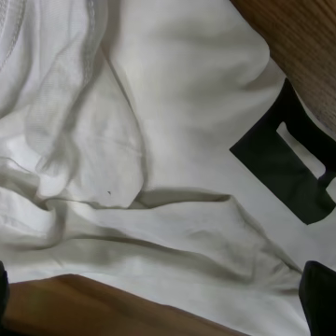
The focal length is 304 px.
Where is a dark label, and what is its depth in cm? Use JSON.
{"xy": [291, 160], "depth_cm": 17.7}
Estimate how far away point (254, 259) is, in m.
0.221
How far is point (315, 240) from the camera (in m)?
0.221
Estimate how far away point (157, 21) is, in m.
0.136
